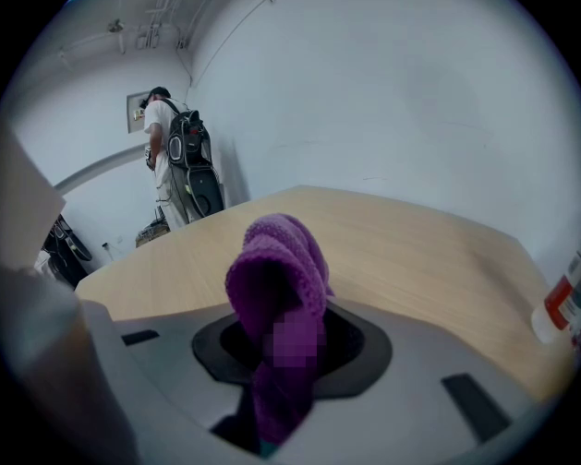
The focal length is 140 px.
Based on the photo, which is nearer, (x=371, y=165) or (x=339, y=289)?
(x=339, y=289)

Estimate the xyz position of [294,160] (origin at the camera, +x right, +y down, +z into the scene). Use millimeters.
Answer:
(20, -404, 723)

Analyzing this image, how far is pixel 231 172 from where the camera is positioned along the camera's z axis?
4.158ft

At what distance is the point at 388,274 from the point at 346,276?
6.6 cm

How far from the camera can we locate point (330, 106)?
0.465 meters

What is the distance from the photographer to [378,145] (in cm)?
42.4

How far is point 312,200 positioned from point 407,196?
36.9 centimetres

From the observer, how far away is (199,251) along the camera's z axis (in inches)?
10.73

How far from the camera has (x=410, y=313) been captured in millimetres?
124

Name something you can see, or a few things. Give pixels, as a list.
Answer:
- cloth (275, 277)
- bottle (562, 304)
- backpack (174, 161)

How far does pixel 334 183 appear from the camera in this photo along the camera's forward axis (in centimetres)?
62.3

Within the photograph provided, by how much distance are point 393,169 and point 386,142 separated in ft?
0.342

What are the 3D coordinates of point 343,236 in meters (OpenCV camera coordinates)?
(0.109, 0.009, 0.280)

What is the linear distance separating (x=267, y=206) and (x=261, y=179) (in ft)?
1.956

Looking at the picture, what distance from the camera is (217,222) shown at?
399 mm

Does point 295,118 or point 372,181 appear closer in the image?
point 372,181

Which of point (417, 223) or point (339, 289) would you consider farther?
point (417, 223)

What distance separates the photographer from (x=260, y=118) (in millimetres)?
755
